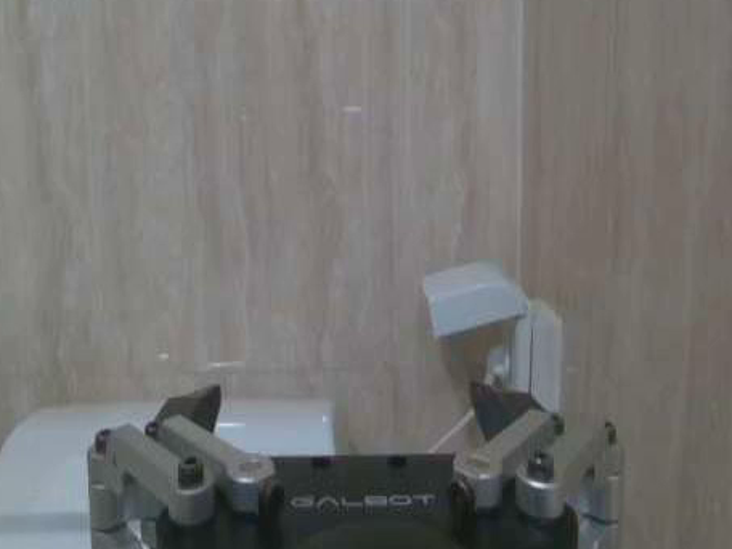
### What's the distance to the surface at (x=366, y=333) from the camera position? Round it. Spell it out.
Thirty inches

### What's the camera-distance offset of the surface at (x=488, y=256) beyond the surface at (x=731, y=188)? Round it. Spell it out.
Sixteen inches

### Is it more than 10 inches from the camera to the surface at (x=540, y=366)?
Yes

### How far off is the surface at (x=366, y=230) from whoever took this picture? Round it. Spell it out.
Thirty inches

### Depth ordering question: the surface at (x=182, y=326) in front of the surface at (x=254, y=443) relative to the camera?
No

